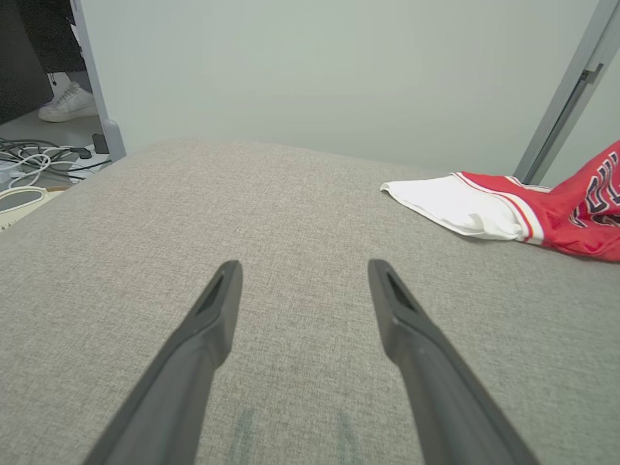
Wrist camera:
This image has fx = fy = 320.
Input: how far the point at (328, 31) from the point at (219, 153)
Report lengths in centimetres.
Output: ~37.6 cm.
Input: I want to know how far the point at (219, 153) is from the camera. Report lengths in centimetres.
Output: ~40.3 cm.
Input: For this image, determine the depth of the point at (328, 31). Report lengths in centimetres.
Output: ~60.7 cm.
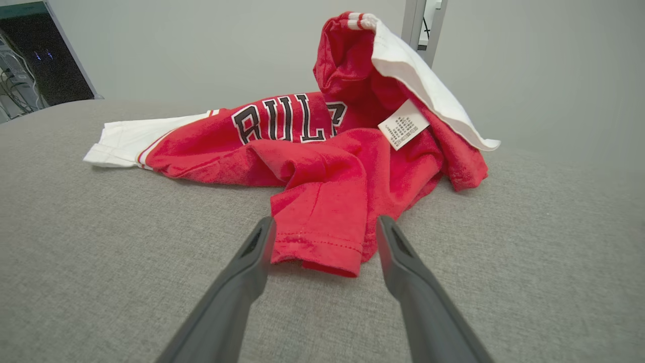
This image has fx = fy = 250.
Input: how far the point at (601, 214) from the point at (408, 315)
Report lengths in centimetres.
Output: ~22.6 cm.
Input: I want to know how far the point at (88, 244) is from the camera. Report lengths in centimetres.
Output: ~15.9 cm.
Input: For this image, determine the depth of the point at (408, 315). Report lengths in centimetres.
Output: ~7.2 cm.
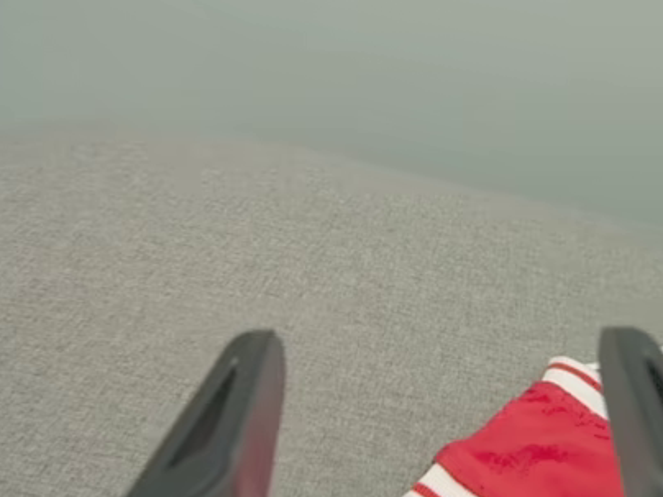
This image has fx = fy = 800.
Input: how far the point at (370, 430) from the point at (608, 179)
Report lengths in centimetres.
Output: ~52.9 cm.
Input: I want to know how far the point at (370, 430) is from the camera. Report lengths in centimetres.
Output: ~26.0 cm.
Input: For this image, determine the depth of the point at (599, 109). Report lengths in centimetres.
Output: ~68.8 cm.
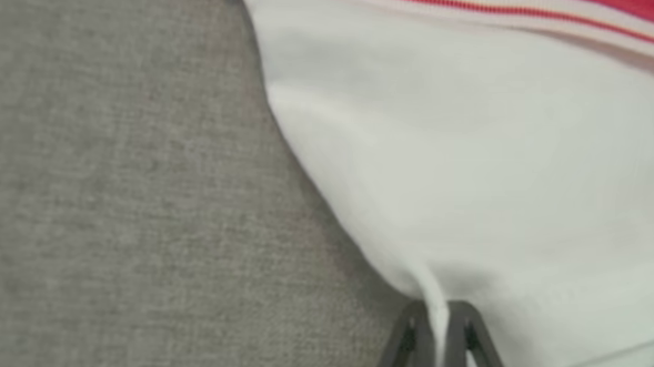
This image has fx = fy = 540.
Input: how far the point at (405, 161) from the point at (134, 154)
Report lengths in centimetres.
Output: ~5.5 cm.
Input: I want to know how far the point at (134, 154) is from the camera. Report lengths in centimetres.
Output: ~12.3 cm.
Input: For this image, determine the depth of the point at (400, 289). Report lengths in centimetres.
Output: ~10.6 cm.
